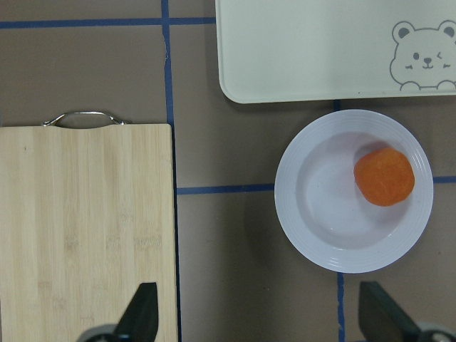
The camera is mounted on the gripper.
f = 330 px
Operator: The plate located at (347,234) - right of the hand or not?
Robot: yes
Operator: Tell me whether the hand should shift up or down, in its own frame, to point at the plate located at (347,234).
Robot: For pointing at the plate located at (347,234), the required vertical shift in the gripper's own frame is down.
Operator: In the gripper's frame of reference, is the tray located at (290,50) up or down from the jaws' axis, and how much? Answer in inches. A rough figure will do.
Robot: In the gripper's own frame, the vertical correction needed to align with the tray located at (290,50) is 8 in up.
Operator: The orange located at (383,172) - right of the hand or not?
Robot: yes
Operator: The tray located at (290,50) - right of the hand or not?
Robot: yes
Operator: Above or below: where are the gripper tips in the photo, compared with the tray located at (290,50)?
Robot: In the photo, the gripper tips are below the tray located at (290,50).
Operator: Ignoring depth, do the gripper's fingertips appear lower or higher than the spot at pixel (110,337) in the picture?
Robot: The gripper's fingertips are higher in the picture.
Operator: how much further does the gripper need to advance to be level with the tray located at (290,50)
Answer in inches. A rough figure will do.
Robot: 13 in ahead.
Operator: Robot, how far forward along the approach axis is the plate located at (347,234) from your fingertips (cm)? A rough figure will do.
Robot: About 31 cm, forward only.
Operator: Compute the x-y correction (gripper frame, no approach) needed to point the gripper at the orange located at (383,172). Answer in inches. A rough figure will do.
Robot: Shift 7 in to the right and 1 in up.
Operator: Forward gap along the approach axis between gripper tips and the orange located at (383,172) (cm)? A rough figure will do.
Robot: 26 cm from the fingertips.
